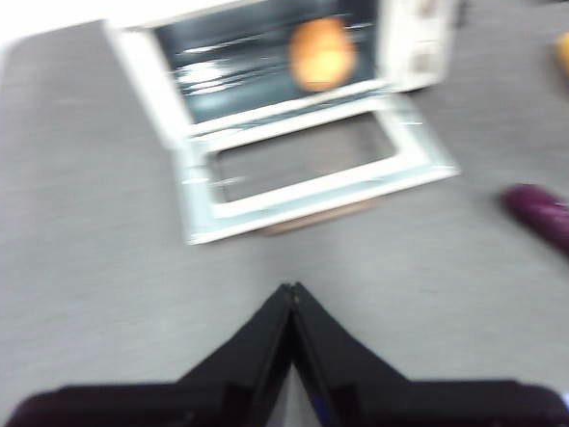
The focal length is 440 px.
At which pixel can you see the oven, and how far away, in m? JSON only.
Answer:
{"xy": [419, 26], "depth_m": 0.494}

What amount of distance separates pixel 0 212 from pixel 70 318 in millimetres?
206

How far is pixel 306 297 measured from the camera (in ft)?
0.390

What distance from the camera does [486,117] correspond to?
1.859 feet

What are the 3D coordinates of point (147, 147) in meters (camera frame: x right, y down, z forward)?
(-0.192, -0.092, 0.615)

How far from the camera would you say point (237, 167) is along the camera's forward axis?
0.575 meters

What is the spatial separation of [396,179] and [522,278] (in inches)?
6.28

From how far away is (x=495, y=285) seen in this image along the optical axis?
44.0 centimetres

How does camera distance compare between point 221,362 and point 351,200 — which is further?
point 351,200

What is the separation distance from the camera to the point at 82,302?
49.2 centimetres

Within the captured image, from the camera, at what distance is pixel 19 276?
522 millimetres

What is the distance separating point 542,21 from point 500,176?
1.060 ft

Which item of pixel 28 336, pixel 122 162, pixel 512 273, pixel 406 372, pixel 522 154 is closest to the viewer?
pixel 406 372

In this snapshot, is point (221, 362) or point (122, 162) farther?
point (122, 162)

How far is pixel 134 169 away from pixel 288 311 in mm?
534

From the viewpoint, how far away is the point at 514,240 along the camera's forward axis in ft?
1.523

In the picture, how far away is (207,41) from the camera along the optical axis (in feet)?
2.106

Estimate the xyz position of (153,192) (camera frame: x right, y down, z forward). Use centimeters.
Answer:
(-16.8, -2.7, 56.8)
